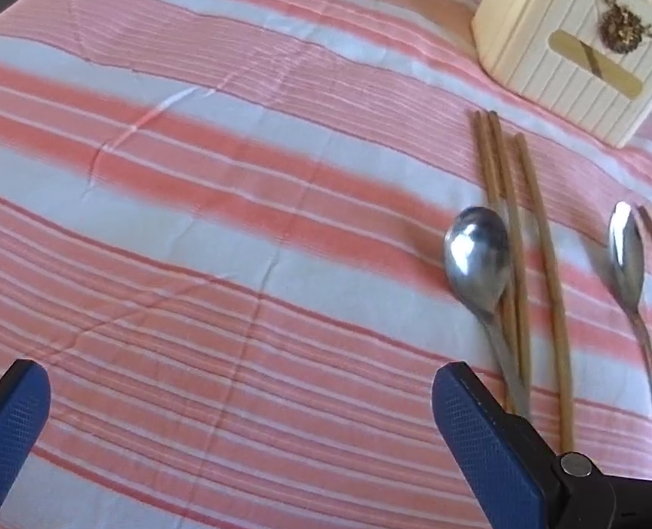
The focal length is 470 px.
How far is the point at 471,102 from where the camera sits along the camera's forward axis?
0.294 meters

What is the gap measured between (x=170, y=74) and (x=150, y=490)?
0.659ft

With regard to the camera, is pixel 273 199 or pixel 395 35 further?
pixel 395 35

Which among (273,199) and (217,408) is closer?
(217,408)

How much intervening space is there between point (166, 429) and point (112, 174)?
0.108 m

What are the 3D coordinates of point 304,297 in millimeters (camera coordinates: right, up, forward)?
(-8, -12, 175)

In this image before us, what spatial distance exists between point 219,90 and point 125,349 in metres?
0.148

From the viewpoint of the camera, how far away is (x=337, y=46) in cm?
28.5

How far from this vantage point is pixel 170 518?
11.7 centimetres

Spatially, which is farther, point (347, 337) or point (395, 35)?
point (395, 35)

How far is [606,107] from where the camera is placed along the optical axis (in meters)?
0.317

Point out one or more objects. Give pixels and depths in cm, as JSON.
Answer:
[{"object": "cream utensil holder", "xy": [579, 44], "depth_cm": 28.5}]

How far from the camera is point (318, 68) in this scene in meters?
0.263

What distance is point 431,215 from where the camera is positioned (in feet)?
0.723

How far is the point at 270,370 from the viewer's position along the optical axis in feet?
0.505

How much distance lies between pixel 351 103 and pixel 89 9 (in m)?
0.181

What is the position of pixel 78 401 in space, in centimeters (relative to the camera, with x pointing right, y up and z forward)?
(-7.5, -4.5, 12.7)

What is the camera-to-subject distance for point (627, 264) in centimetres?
23.5
